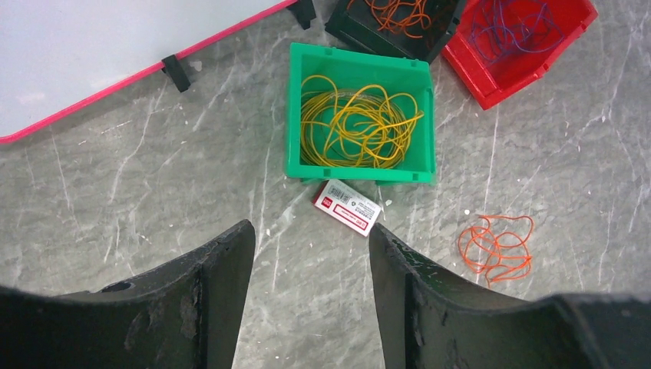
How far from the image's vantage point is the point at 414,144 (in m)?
0.381

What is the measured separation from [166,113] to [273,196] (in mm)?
137

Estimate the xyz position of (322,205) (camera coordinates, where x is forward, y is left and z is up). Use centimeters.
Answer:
(35.5, 0.3, -2.0)

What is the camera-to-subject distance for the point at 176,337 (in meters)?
0.070

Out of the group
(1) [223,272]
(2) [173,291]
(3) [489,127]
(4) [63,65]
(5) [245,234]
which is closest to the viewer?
(2) [173,291]

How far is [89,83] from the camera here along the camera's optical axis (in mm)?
290

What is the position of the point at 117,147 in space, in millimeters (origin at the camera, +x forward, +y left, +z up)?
(318, 200, 37)

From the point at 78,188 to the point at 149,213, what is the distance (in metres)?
0.065

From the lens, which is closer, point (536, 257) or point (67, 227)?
point (67, 227)

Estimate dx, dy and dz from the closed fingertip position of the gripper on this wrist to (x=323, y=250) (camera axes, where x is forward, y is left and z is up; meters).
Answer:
(0.219, -0.005, -0.053)

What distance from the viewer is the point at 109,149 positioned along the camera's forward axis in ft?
1.037

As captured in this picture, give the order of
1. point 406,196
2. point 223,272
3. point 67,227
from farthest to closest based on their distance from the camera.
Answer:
point 406,196 > point 67,227 > point 223,272

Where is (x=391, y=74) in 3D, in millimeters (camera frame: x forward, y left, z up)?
(337, -68, 114)

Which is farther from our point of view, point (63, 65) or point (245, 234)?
point (63, 65)

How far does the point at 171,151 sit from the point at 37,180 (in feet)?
0.382

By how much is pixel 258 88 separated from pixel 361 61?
11.9 centimetres

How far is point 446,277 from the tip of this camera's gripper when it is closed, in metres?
0.075

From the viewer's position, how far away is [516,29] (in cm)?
46.1

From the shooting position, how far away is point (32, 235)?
29.3cm

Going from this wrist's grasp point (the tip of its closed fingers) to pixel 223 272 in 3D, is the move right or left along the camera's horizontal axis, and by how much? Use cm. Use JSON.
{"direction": "left", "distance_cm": 2.5}

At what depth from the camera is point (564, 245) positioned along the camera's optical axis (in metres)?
0.469

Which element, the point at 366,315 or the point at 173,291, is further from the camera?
the point at 366,315

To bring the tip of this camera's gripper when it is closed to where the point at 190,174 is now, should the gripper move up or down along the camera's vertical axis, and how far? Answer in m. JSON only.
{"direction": "up", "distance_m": 0.029}

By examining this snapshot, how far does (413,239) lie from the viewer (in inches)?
15.78

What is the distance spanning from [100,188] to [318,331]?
262 mm

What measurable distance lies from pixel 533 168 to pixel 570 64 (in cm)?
18.4

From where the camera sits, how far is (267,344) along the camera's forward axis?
1.127ft
